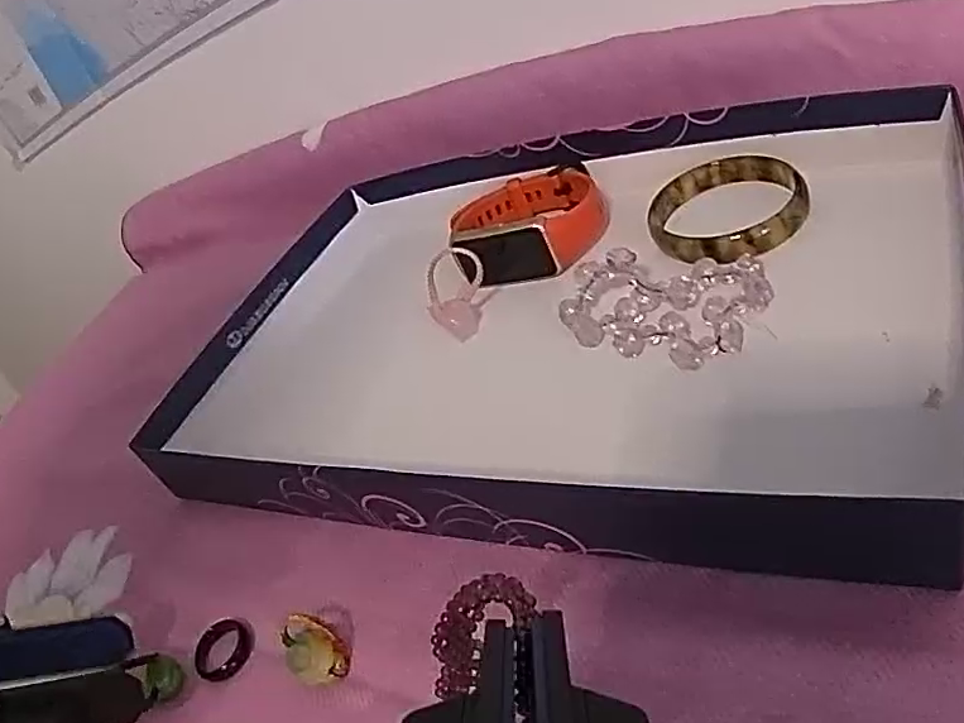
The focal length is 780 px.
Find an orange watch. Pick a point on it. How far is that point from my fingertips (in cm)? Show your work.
Where the fingertips would meet: pixel (521, 664), depth ~ 12.9 cm
Orange watch: pixel (527, 229), depth ~ 28.0 cm
Forward = object depth - fingertip depth = 28.0 - 12.9 = 15.1 cm
Right of the fingertips ~ 0.4 cm
Down from the fingertips ~ -11.9 cm
Distance = sqrt(forward**2 + right**2 + down**2) = sqrt(15.1**2 + 0.4**2 + (-11.9)**2) = 19.2 cm
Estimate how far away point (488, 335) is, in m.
0.285
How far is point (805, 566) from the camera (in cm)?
16.3
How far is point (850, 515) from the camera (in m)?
0.142
